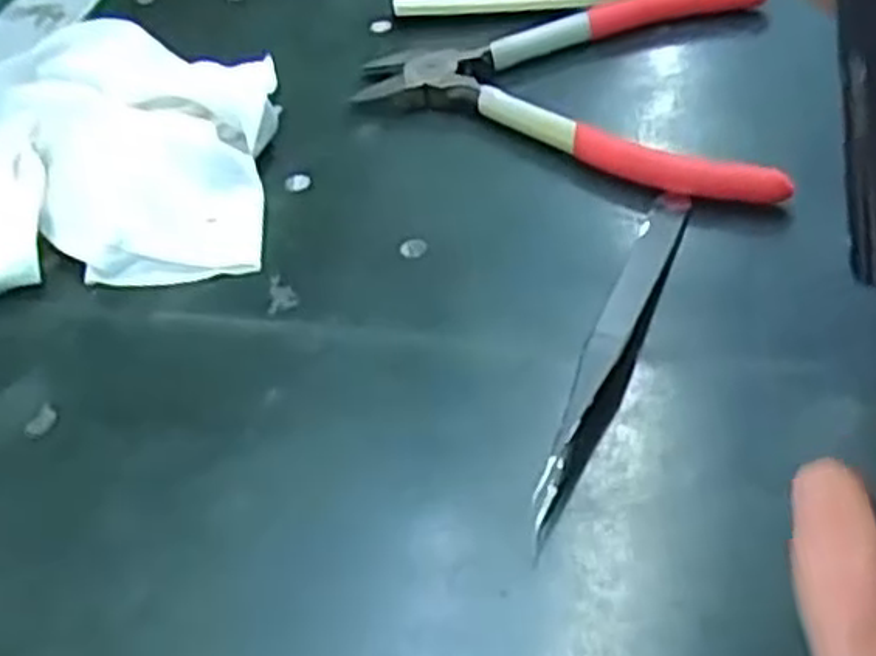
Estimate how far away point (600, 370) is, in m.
0.252
